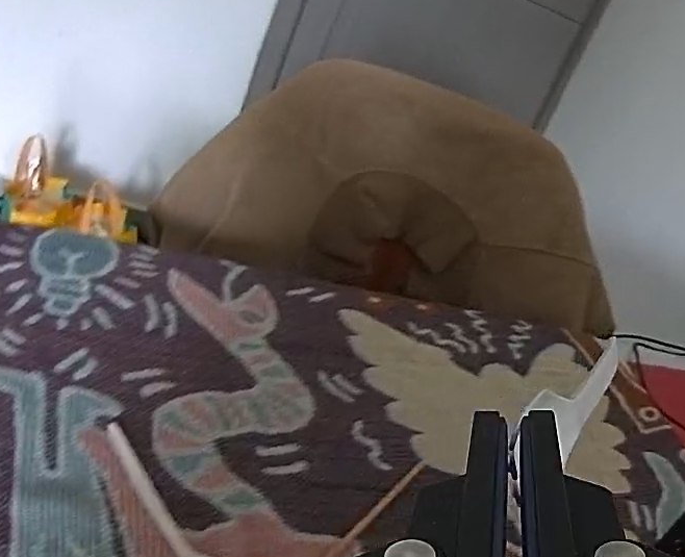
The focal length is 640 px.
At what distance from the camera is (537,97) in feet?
5.97

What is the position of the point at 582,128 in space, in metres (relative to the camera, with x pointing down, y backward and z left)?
(-0.422, -1.663, -0.657)

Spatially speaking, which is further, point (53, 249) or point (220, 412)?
point (53, 249)

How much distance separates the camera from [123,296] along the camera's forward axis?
507mm

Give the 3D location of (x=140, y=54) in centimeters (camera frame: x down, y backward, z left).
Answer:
(-58.3, -160.7, 57.4)

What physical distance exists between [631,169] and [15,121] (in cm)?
169.3

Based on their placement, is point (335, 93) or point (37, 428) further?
point (335, 93)

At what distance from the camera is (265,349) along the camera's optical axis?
0.52 meters

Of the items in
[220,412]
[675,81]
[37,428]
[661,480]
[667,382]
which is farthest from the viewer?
[675,81]

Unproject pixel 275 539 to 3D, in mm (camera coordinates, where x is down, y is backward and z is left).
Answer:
(155, -365, 47)

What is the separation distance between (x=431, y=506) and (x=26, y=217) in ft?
4.82

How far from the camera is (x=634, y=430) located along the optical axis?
0.56 m

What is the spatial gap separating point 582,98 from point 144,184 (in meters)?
1.30

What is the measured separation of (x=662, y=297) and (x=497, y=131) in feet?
2.34

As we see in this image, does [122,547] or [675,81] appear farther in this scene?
[675,81]

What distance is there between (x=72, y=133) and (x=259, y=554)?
1.64 metres

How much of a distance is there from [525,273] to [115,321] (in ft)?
1.61

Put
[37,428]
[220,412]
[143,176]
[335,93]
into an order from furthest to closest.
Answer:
[143,176] → [335,93] → [220,412] → [37,428]

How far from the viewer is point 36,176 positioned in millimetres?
1440

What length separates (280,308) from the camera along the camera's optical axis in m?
0.57

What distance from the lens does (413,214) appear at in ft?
2.60

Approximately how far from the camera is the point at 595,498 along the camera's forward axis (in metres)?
0.09

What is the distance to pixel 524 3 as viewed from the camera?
1642 millimetres
